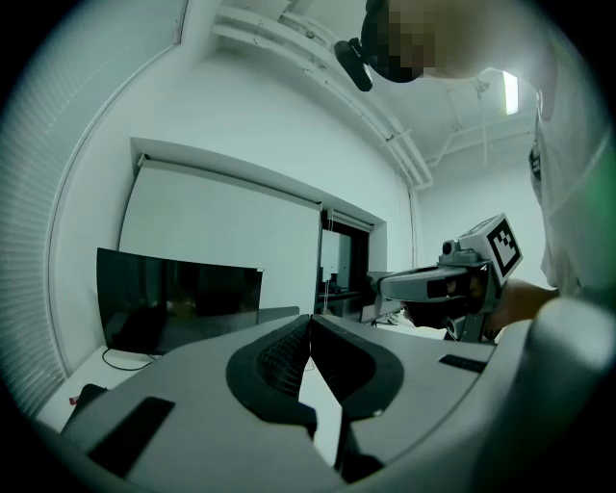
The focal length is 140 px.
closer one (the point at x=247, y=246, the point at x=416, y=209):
The point at x=247, y=246.
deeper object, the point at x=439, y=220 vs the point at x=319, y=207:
The point at x=439, y=220.
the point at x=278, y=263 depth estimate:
987 millimetres.
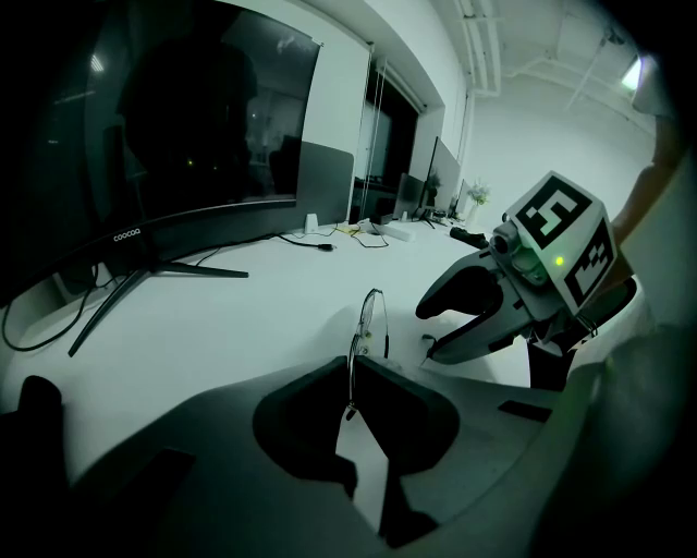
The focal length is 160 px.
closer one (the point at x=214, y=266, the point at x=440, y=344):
The point at x=440, y=344.
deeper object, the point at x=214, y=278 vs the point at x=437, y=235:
The point at x=437, y=235.
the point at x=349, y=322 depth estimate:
217 millimetres.
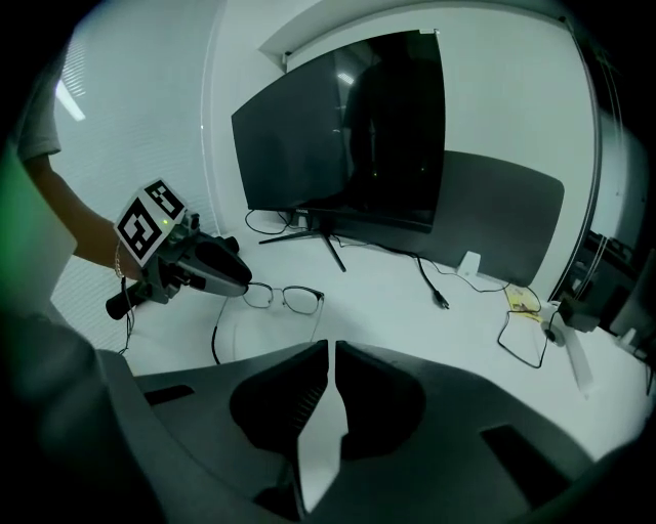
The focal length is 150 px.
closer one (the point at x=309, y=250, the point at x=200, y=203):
The point at x=309, y=250.
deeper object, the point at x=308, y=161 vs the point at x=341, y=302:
The point at x=308, y=161.
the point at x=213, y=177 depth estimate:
588 millimetres.
